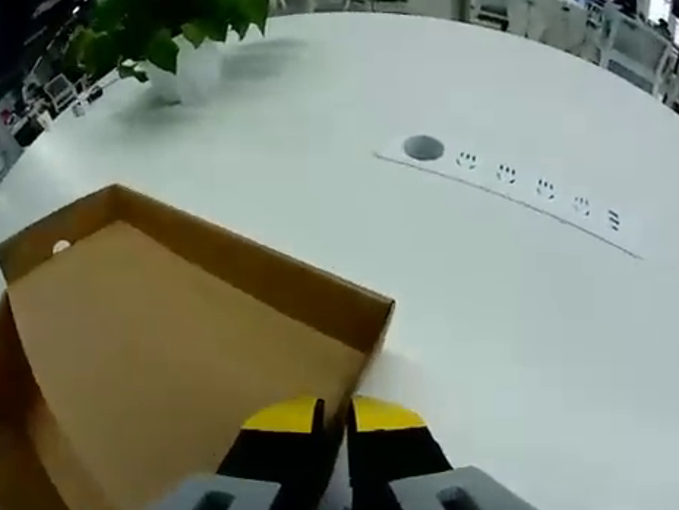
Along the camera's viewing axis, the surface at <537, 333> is 7.0 inches out.
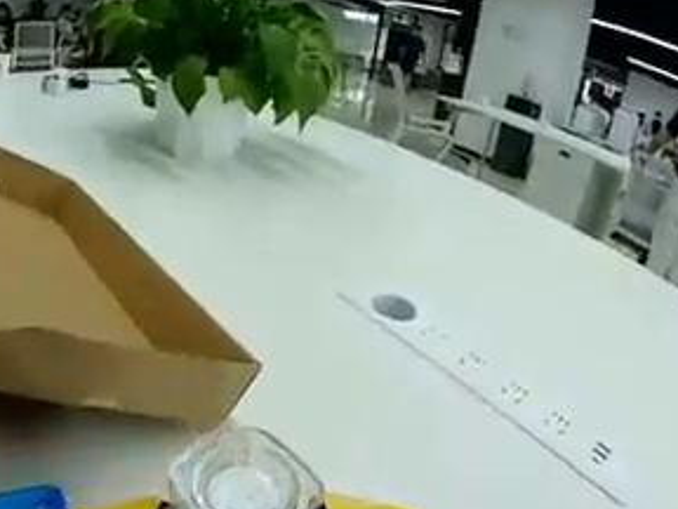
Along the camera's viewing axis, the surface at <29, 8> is 188.5 inches out.
